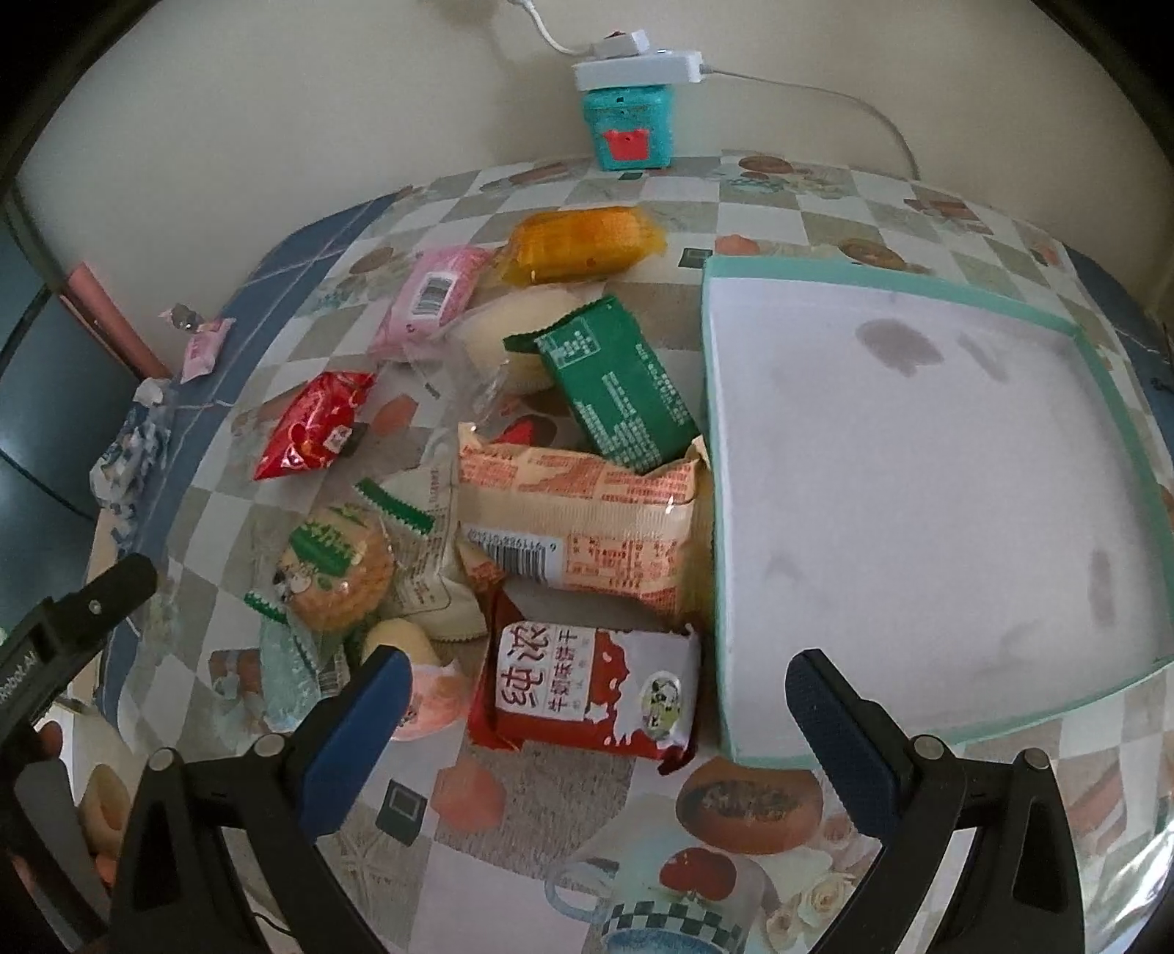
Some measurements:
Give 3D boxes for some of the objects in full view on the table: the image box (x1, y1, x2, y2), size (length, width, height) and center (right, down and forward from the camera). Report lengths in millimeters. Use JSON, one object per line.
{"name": "beige snack package", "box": [459, 424, 712, 623], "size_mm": [92, 49, 44], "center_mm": [-2, 18, 157]}

